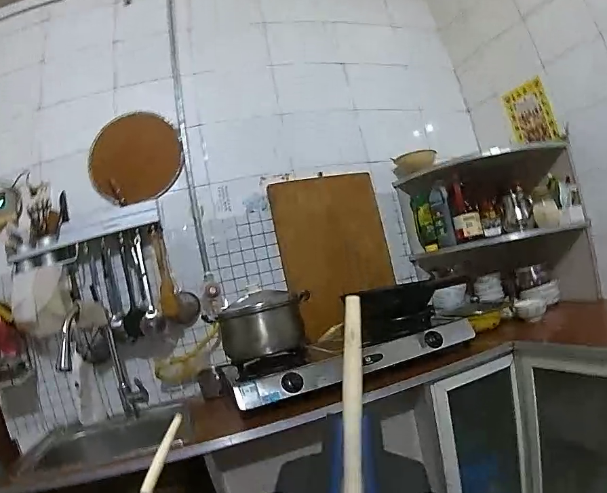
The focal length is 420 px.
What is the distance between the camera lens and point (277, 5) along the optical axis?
173.8 centimetres

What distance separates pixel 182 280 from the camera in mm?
1436

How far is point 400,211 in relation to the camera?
1722mm

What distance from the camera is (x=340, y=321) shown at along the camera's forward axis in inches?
60.38

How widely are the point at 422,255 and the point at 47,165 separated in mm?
1536

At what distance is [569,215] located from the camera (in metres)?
1.339

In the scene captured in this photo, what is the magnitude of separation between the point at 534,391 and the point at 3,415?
185.8cm

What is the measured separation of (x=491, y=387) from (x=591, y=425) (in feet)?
1.050

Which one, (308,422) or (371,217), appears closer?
(308,422)

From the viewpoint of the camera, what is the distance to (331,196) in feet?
5.334

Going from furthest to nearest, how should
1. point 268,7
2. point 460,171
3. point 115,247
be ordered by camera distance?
point 268,7, point 460,171, point 115,247

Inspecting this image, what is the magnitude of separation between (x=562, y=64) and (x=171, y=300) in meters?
1.698

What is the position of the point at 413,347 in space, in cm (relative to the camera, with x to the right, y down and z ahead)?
(29.9, 27.3, 108.9)

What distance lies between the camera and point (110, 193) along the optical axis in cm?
141.6

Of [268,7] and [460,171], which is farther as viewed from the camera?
[268,7]

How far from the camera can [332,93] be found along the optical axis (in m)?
1.732

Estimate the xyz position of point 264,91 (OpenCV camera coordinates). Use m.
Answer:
(-0.172, -0.646, 1.648)

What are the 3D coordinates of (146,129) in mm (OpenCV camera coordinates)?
(-596, -455, 1468)

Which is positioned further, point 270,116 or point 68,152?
point 270,116

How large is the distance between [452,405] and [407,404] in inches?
4.85

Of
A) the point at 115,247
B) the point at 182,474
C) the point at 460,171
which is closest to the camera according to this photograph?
the point at 182,474

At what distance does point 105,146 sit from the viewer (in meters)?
1.429

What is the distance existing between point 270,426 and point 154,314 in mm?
606
